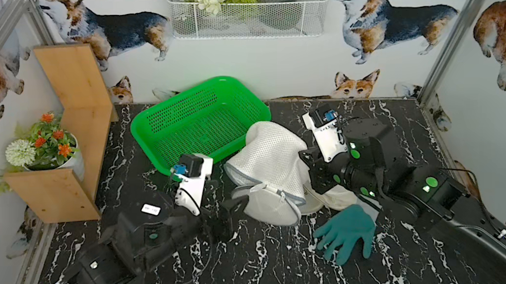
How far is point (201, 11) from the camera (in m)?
0.868
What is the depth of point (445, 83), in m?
1.189
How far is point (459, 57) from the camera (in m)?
1.107
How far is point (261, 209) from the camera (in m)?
0.787
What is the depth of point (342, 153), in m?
0.617
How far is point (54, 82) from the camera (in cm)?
106.2
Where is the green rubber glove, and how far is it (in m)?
(352, 222), 0.945 m
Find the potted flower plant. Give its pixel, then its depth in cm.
(46, 145), 84.2 cm
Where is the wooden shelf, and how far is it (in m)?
(67, 193), 0.857 m
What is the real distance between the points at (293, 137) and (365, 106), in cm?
62.9
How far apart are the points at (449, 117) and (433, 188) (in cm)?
81.2
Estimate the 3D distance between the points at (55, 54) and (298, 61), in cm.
71.3
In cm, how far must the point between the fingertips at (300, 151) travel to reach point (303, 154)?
2.5
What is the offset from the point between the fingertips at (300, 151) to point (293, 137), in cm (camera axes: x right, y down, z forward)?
-1.6, -2.8, -1.6
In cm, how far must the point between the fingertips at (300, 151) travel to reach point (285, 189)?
8.4
